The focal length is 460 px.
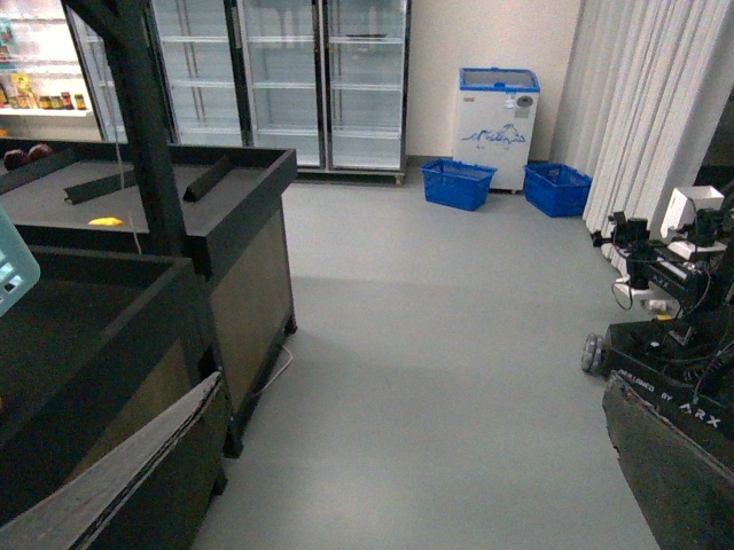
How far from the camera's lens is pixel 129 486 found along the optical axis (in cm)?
6.8

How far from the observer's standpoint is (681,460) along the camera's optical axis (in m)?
0.077

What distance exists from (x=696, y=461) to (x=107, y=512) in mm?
91

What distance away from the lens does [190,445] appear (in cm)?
8.3

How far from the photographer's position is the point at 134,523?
0.228ft

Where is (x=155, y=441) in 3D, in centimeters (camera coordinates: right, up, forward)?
(-3.6, -2.7, 7.7)

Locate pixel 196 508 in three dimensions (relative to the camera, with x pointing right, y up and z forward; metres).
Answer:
(-0.033, -0.044, 0.087)

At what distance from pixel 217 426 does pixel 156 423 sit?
15 millimetres

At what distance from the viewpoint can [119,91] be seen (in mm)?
754

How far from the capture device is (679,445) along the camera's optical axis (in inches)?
3.01

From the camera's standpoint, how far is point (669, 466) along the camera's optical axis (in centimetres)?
7.9

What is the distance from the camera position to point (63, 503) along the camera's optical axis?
6.5 cm
